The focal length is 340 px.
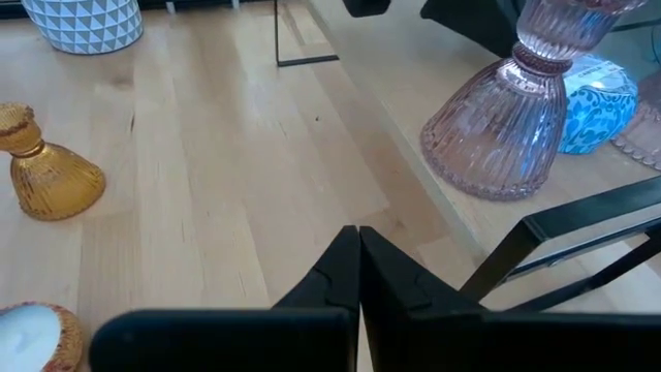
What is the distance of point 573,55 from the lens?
0.479 feet

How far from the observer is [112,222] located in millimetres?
303

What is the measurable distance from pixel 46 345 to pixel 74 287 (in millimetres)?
63

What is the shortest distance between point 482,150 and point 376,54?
0.12 meters

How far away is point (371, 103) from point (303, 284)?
0.571 feet

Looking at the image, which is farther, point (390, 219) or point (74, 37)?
point (74, 37)

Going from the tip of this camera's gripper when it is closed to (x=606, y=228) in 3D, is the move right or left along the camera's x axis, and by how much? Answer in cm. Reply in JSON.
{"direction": "right", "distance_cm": 10.5}

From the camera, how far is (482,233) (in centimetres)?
15.7

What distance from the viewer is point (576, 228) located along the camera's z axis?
0.403ft

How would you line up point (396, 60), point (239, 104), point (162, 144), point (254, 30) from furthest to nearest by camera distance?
point (254, 30)
point (239, 104)
point (162, 144)
point (396, 60)

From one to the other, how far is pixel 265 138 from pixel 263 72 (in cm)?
12.9

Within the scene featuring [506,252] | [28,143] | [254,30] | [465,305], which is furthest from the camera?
[254,30]

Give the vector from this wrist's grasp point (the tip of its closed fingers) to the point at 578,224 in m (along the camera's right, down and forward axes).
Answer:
(0.082, -0.004, 0.015)

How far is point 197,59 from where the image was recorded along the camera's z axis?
18.53 inches

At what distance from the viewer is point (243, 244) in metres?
0.30

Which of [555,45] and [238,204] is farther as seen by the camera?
[238,204]

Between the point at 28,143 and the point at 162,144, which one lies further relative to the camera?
the point at 162,144

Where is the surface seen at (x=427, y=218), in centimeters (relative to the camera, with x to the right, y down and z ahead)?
(9.6, 3.3, 33.6)

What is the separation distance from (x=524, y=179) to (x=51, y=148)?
35.7 cm

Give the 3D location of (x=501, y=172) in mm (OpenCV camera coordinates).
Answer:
(86, -7, 168)

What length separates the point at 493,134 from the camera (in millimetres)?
168

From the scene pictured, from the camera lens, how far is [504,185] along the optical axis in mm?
168

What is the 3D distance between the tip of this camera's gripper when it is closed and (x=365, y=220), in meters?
0.22

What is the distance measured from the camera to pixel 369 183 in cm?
35.7

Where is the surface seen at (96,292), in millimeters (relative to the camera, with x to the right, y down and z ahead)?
(-184, 85, 264)

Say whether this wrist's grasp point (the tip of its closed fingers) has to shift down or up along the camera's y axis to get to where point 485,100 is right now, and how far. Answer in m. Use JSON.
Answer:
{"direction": "up", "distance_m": 0.061}
